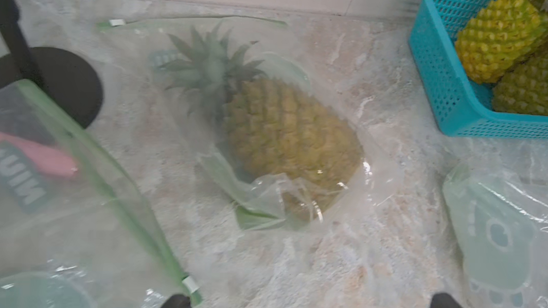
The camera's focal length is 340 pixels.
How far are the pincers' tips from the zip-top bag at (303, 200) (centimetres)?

20.0 cm

